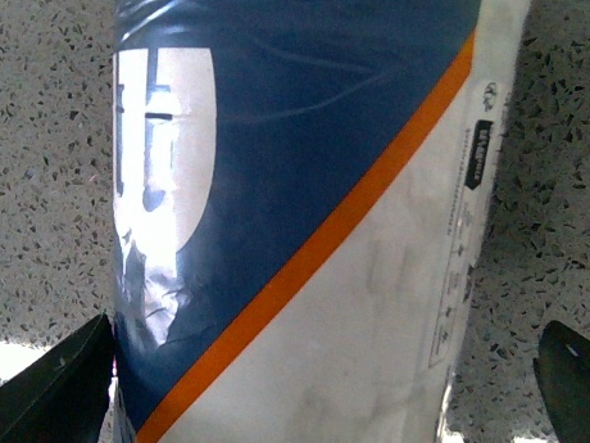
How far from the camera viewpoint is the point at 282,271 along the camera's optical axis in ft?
0.226

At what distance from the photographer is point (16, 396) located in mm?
72

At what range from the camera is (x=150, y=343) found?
0.251 feet

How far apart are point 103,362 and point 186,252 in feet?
0.118

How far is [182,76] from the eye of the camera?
0.067 metres

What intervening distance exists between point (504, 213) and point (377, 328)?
74 millimetres

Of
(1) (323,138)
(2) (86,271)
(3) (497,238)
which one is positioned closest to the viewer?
(1) (323,138)

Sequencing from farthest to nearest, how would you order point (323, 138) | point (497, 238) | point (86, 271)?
point (86, 271) → point (497, 238) → point (323, 138)

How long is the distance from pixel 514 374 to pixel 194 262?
0.341 feet

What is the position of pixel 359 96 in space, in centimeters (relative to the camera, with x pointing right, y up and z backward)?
(0.8, 1.6, -6.5)

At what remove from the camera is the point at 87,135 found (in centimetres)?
15.2

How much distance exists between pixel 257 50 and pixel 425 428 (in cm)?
6.3

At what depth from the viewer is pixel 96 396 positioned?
0.293 ft

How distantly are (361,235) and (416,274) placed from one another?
11 millimetres

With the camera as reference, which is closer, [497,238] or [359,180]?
[359,180]

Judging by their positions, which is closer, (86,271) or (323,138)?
(323,138)

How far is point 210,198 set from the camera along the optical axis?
68 mm

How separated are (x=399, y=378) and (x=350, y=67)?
0.146 feet

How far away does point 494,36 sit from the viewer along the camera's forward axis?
70 millimetres

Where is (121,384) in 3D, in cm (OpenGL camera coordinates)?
(-3.0, -2.8, -8.6)

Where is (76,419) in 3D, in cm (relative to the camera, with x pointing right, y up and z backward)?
(-3.6, -3.2, -8.2)

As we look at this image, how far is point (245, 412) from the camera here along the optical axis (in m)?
0.073
